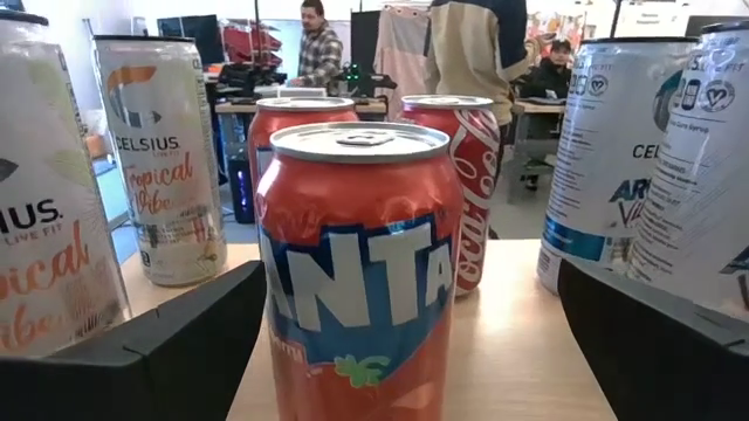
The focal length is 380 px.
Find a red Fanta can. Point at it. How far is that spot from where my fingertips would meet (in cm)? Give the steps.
Where the fingertips would meet: at (412, 279), depth: about 11.0 cm
Red Fanta can: at (359, 197), depth: about 9.2 cm
Forward = object depth - fingertip depth = 9.2 - 11.0 = -1.8 cm
Right of the fingertips: about -1.4 cm
Down from the fingertips: about -2.3 cm
Total distance = sqrt(forward^2 + right^2 + down^2) = sqrt((-1.8)^2 + (-1.4)^2 + (-2.3)^2) = 3.2 cm
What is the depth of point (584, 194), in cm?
21.9
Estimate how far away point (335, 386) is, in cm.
11.0
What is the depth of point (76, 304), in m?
0.129
